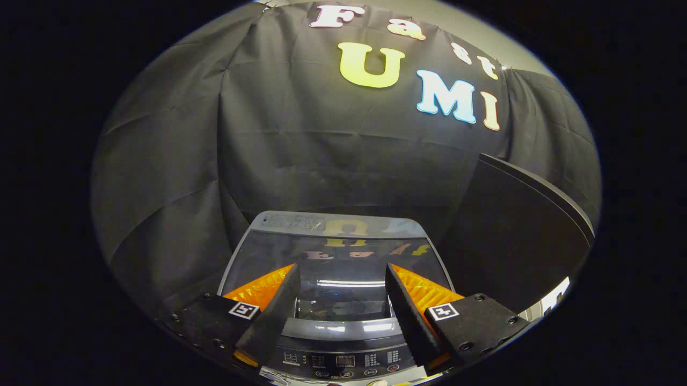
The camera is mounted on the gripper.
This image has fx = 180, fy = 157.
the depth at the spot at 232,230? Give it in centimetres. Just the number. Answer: 64.4
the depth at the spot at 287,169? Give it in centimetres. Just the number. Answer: 68.4
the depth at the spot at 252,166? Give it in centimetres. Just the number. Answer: 61.1
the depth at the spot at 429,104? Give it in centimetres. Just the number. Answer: 66.3
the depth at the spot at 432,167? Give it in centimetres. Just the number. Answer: 80.9
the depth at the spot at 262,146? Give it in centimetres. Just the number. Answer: 59.5
